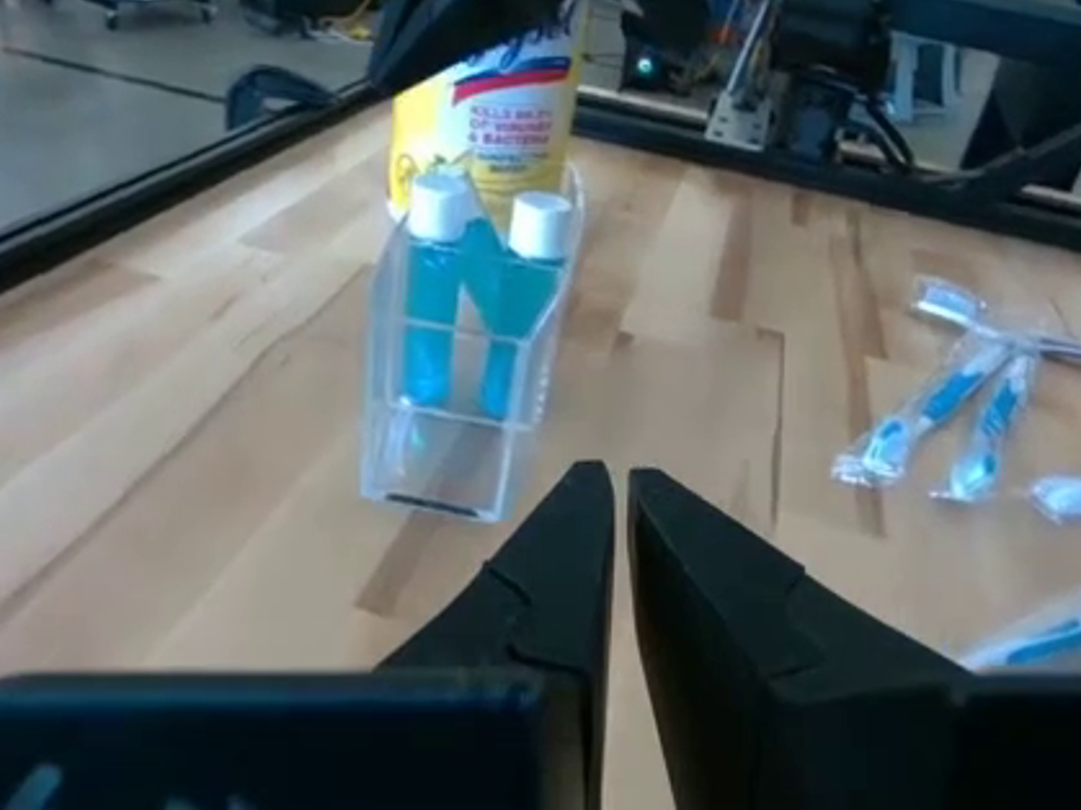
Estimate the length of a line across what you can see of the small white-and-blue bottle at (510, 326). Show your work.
Actual span ≈ 9.1 cm
Edges: (486, 413), (548, 194)
Span in the image = sqrt((548 - 486)^2 + (413 - 194)^2) = 228 px
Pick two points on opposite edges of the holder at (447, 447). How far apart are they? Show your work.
Actual span ≈ 11.3 cm
Edges: (426, 505), (485, 223)
Span in the image = sqrt((485 - 426)^2 + (505 - 223)^2) = 288 px
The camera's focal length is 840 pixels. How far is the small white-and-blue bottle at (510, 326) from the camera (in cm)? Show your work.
Distance from the camera = focal length * actual span / span in the image = 840 * 9.1 / 228 = 33.5 cm
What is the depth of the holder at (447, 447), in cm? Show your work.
Distance from the camera = focal length * actual span / span in the image = 840 * 11.3 / 288 = 33.0 cm
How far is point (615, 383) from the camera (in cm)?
41.1
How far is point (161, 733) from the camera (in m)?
0.035
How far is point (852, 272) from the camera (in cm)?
56.9
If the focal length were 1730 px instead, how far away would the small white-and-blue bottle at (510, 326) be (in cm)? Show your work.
Distance from the camera = focal length * actual span / span in the image = 1730 * 9.1 / 228 = 69.0 cm
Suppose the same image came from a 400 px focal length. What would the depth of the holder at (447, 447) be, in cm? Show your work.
Distance from the camera = focal length * actual span / span in the image = 400 * 11.3 / 288 = 15.7 cm
